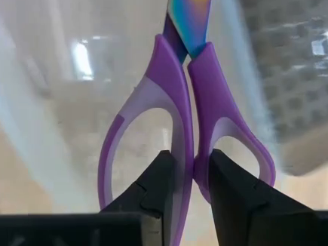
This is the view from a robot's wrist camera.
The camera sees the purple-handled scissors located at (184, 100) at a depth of 9.3 centimeters.
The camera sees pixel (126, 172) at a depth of 17.9 centimeters.
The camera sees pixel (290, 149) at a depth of 20.3 centimeters.
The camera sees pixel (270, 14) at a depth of 17.6 centimeters.
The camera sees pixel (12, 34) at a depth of 15.3 centimeters.
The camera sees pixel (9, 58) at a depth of 15.5 centimeters.
